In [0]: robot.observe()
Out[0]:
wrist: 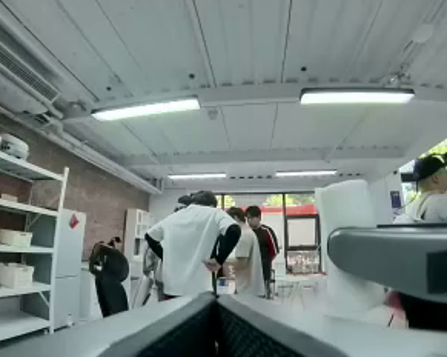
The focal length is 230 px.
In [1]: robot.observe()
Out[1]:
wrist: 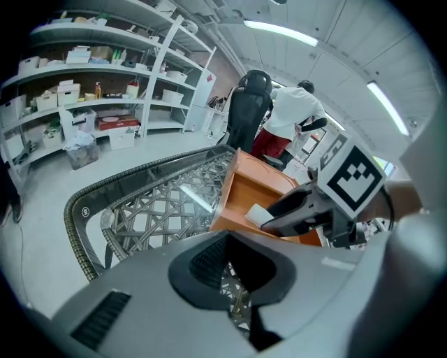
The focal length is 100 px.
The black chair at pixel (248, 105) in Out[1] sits 0.67 metres from the camera.
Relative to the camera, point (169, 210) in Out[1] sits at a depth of 0.17 metres.
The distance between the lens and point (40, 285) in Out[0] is 1.96 metres.
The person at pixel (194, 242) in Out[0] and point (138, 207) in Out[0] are 4.25 metres apart.
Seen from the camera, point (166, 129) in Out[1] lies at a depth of 2.02 metres.
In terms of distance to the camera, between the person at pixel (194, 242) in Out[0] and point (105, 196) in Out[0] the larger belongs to point (105, 196) in Out[0].
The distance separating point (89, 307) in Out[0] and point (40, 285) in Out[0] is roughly 1.01 metres.
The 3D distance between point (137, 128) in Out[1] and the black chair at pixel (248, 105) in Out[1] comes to 1.68 metres.
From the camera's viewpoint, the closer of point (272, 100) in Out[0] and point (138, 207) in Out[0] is point (272, 100) in Out[0].
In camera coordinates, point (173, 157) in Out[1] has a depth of 0.27 metres.
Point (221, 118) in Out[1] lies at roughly 3.42 metres from the camera.
